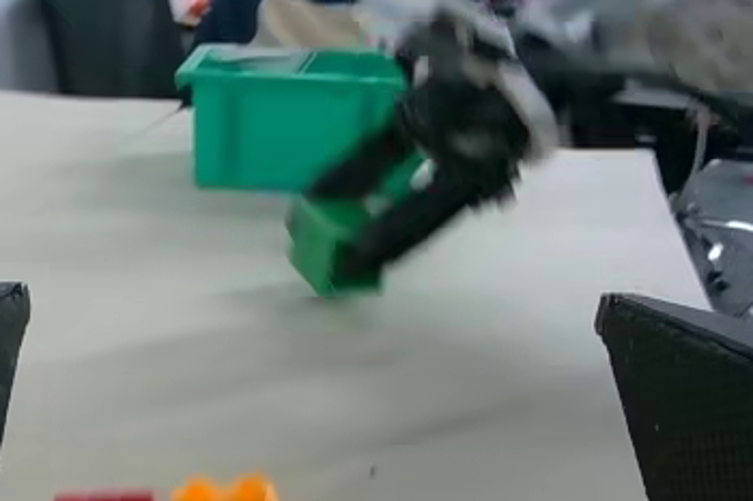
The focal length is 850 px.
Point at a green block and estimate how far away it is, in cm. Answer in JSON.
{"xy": [321, 228], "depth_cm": 36.9}
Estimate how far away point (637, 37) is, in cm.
36.0
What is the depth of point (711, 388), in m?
0.079
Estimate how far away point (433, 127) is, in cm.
35.7
